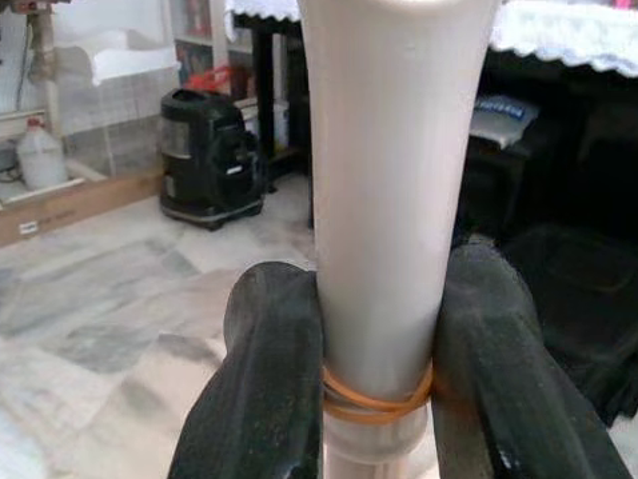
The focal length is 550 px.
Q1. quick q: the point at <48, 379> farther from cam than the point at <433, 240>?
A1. yes

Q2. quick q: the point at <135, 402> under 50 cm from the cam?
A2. no

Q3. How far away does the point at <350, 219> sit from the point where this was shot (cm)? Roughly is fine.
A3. 7 cm

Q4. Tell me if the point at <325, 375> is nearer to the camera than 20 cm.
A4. yes

